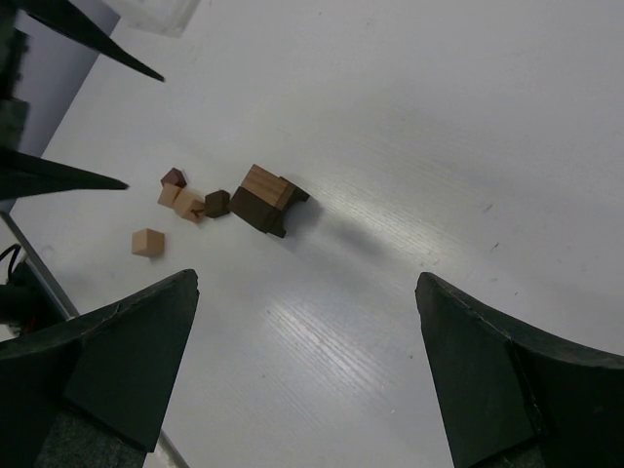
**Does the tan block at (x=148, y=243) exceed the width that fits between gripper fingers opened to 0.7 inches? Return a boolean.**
True

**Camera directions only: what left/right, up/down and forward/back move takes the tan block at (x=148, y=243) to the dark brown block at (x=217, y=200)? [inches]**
3.9 to the right, then 2.2 up, then 1.0 back

